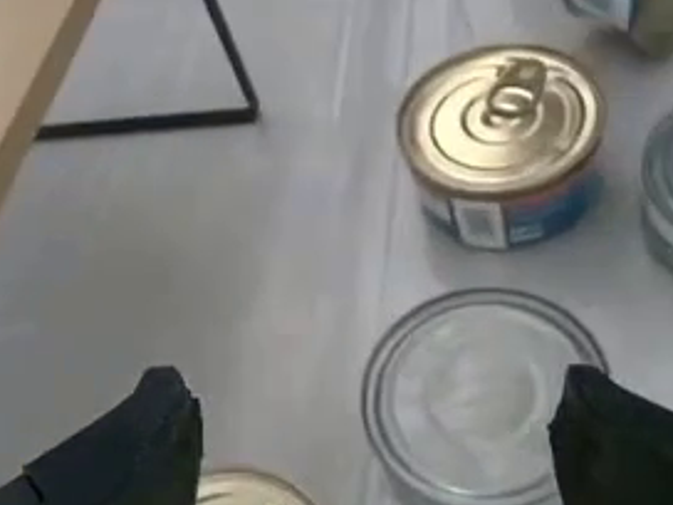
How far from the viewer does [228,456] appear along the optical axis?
12.81 inches

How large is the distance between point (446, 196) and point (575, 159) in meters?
0.052

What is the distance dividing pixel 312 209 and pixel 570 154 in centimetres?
12.8

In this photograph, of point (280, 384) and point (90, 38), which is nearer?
point (280, 384)

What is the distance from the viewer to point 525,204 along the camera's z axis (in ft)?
1.062

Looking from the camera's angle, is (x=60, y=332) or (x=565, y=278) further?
(x=60, y=332)

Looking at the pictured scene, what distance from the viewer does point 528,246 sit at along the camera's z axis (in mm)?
351

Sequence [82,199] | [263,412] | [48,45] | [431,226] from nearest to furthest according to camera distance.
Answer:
1. [48,45]
2. [263,412]
3. [431,226]
4. [82,199]

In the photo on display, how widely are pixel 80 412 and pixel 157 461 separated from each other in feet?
0.971

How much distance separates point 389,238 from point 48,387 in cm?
17.4

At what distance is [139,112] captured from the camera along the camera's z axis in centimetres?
47.3

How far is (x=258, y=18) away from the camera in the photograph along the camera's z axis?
1.640 ft

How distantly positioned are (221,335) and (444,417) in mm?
125

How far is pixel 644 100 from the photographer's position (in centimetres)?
38.5

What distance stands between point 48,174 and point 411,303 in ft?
0.790

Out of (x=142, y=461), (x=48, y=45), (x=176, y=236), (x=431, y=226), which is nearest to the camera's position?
(x=142, y=461)

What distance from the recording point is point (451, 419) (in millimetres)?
277

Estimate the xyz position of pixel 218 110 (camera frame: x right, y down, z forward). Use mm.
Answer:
(-68, -80, 454)

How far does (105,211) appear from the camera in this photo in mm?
431

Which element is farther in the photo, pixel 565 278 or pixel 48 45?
pixel 565 278

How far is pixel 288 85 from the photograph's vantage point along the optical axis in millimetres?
456

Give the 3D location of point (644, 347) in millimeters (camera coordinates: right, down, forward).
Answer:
(117, 37, 311)

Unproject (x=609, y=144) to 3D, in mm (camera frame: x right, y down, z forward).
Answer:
(124, -49, 374)
